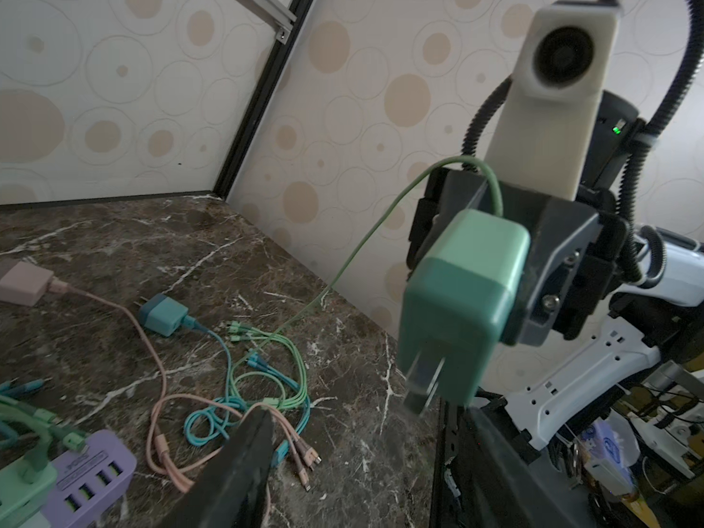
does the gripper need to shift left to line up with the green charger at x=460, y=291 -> No.
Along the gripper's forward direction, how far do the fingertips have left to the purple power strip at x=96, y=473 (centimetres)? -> About 9.6 centimetres.
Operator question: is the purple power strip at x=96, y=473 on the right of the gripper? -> No.
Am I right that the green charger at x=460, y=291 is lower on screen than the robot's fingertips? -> No.
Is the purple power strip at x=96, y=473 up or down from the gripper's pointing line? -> Down.
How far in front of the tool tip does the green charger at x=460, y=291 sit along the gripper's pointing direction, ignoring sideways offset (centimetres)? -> About 1.0 centimetres.
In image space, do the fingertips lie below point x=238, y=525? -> No.
